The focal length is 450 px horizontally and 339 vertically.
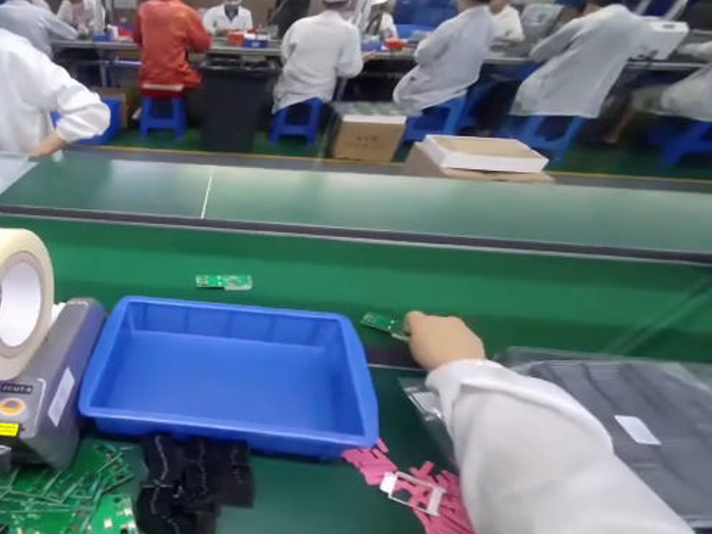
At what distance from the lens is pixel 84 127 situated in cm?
104.5

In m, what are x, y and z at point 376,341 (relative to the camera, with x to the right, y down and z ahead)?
(0.023, 0.125, 0.618)

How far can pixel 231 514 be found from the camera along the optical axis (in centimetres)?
34.1

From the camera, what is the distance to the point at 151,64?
9.571ft

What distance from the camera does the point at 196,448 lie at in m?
0.362

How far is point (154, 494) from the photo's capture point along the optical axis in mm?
311

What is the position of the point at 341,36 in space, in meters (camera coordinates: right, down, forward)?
(-0.116, -1.991, 3.193)

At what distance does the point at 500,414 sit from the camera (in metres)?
0.406

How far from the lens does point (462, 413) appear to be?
0.426 meters

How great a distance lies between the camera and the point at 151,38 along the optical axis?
2.847m

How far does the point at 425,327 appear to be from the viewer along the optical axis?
0.562 metres
